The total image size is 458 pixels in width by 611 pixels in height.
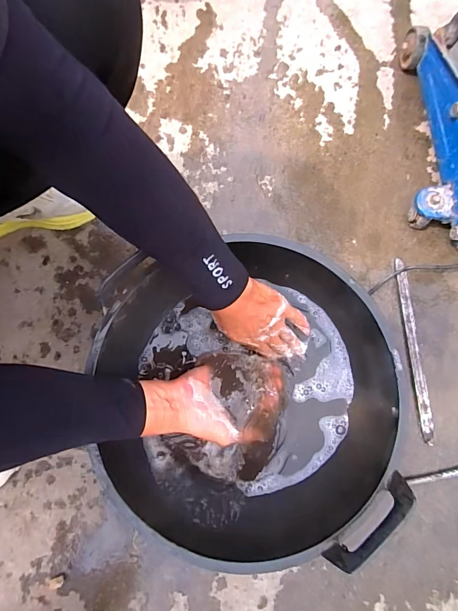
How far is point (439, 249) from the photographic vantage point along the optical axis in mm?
601

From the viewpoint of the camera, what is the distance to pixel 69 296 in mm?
573

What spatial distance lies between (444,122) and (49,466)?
800 mm

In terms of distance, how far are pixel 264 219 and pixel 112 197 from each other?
0.366 m

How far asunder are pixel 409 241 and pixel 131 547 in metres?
0.636

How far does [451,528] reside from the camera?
1.705 ft

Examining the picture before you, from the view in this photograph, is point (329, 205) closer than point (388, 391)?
No

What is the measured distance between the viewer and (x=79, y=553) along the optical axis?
0.502 metres

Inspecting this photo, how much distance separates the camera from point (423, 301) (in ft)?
1.923

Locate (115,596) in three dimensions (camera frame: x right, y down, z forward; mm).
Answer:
(-155, 397, 492)

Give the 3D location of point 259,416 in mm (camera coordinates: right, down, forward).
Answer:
(38, 137, 445)

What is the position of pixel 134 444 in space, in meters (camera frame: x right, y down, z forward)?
(-0.125, 0.184, 0.478)

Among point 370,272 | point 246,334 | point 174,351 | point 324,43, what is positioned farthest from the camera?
point 324,43

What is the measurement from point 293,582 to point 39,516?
14.59 inches

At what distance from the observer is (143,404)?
393mm

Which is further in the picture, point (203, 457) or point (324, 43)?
point (324, 43)

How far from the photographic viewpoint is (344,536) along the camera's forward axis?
0.396 meters

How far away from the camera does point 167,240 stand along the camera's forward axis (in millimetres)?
324

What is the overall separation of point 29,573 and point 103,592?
0.105 m

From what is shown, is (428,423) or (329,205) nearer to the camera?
(428,423)

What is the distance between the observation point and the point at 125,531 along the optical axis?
0.507 meters

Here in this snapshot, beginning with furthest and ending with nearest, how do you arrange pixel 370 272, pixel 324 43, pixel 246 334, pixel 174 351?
1. pixel 324 43
2. pixel 370 272
3. pixel 174 351
4. pixel 246 334

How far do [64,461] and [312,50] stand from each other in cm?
82.2
